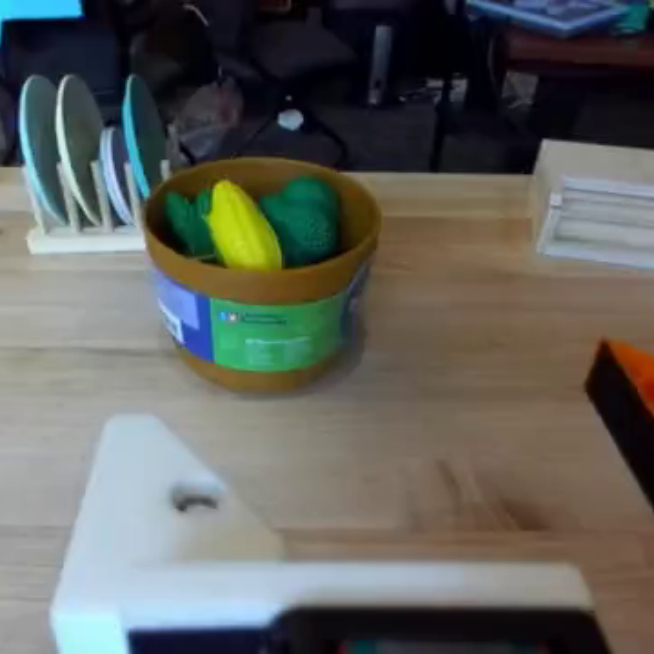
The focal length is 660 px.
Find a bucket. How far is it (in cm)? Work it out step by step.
Location: (258, 324)
Edge pixels: (155, 275), (367, 275)
Size in pixels = 367 − 155 = 212 px
Real size ≈ 11.7 cm
Distance from the camera = focal length × real size ÷ size in pixels = 660 × 11.7 ÷ 212 = 36.4 cm
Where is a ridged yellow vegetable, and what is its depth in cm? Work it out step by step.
Location: (246, 244)
Edge pixels: (214, 236), (265, 219)
Size in pixels = √((265 − 214)² + (236 − 219)²) = 54 px
Real size ≈ 3.1 cm
Distance from the camera = focal length × real size ÷ size in pixels = 660 × 3.1 ÷ 54 = 37.9 cm
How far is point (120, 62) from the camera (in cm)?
188.9
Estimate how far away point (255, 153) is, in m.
2.77
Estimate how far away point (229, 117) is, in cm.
287.7
